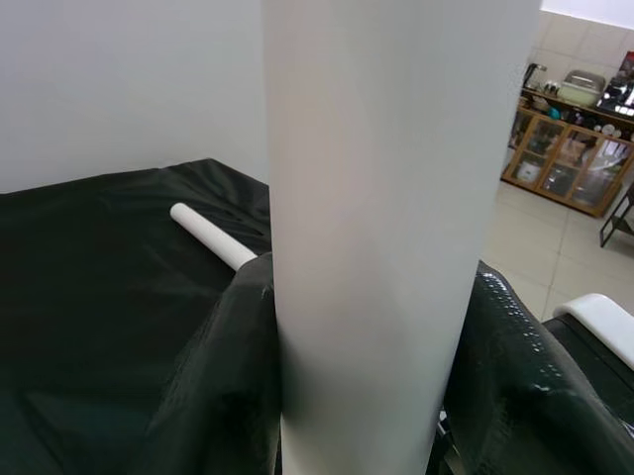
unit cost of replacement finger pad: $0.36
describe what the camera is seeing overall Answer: A large smooth white cylinder fills the middle of the view, between two dark, shiny gripper fingers. Behind it is a black-covered surface with another white rod lying on it, next to a plain pale wall. At the upper right there's a tiled floor and a wooden cabinet with kitchen-type items on top.
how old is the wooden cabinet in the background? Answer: can't tell from the photo
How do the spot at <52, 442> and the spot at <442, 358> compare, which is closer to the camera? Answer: The spot at <442, 358>, by the look of it.
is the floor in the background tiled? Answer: Yes, it has light-coloured tiles.
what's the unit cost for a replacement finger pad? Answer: $0.36
